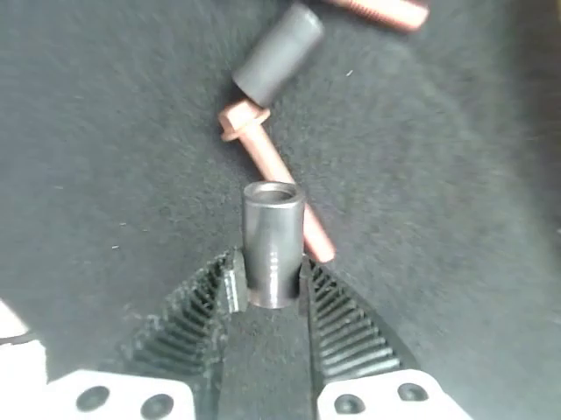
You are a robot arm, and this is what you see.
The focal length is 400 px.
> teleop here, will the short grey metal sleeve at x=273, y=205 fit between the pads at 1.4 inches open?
Yes
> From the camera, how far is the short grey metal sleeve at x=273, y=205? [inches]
Roughly 4.5 inches from the viewpoint.
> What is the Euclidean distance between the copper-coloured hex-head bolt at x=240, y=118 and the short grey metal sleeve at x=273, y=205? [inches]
That's roughly 2.3 inches.
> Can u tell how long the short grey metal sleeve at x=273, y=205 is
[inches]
About 1.6 inches.
